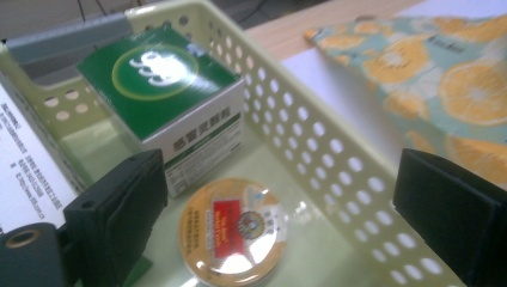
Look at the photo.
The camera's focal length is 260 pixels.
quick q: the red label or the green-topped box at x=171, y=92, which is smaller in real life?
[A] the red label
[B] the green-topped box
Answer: [A] the red label
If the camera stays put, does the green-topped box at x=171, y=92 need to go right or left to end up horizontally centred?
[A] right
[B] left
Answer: [A] right
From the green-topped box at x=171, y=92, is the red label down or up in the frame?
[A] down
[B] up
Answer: [A] down
